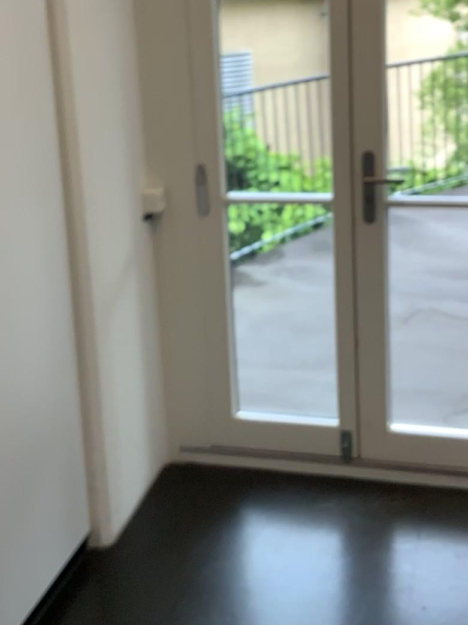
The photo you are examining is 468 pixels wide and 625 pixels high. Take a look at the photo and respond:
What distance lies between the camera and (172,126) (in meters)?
3.10

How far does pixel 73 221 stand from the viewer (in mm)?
2734

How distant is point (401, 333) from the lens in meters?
4.39

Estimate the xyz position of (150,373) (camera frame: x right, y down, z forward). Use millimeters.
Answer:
(-285, 207, 3344)

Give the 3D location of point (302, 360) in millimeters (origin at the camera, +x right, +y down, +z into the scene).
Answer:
(290, 201, 4137)

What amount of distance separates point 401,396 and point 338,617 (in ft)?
4.53

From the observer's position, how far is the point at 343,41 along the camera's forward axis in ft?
9.38

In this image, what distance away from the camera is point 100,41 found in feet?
9.25

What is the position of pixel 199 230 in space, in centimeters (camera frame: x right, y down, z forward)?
(-11, -27, 322)

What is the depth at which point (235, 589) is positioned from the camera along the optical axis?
2769mm

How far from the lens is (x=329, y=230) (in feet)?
10.1

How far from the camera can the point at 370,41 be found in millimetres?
2872

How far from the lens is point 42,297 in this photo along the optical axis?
8.53 ft

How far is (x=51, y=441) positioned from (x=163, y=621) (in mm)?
556

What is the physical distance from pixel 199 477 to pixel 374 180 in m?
1.18
